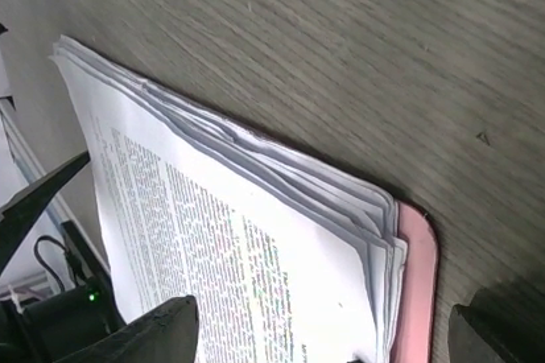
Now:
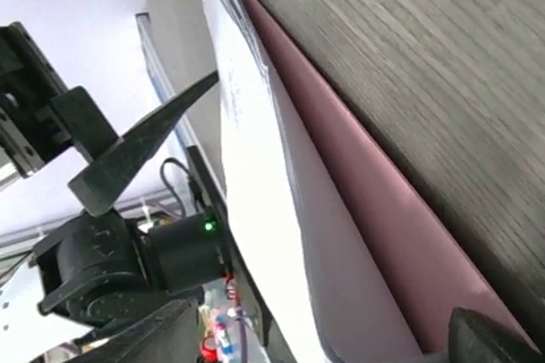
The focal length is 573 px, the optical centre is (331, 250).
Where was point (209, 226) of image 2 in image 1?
[92, 297]
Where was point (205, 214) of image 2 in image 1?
[87, 286]
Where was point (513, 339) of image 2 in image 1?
on the gripper
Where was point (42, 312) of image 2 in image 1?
out of view
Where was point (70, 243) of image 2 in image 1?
out of view
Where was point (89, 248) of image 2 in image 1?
out of view
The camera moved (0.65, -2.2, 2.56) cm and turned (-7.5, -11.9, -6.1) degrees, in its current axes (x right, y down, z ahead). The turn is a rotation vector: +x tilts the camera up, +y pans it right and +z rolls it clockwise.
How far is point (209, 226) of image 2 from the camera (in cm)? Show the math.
Same point in image 1: (92, 297)
Lens distortion: small
Corrected for the turn = (92, 297) rotated by (7.5, 11.9, 6.1) degrees = (223, 203)
Disparity in y = 203 - 226 = -23 px
Pixels from centre = 203 - 250 = -47 px
Depth = (focal length · move down - pixels from centre · move ahead) / disparity = (573 · (-2.2) - (-47) · 2.56) / (-23) = (-1260.6 - (-120.32)) / (-23) = -1140.28 / (-23) = 49.6 cm
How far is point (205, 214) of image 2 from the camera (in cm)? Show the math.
Same point in image 1: (87, 286)
Lens distortion: small
Corrected for the turn = (87, 286) rotated by (7.5, 11.9, 6.1) degrees = (219, 192)
Disparity in y = 192 - 214 = -22 px
Pixels from centre = 192 - 250 = -58 px
Depth = (focal length · move down - pixels from centre · move ahead) / disparity = (573 · (-2.2) - (-58) · 2.56) / (-22) = (-1260.6 - (-148.48)) / (-22) = -1112.12 / (-22) = 50.6 cm
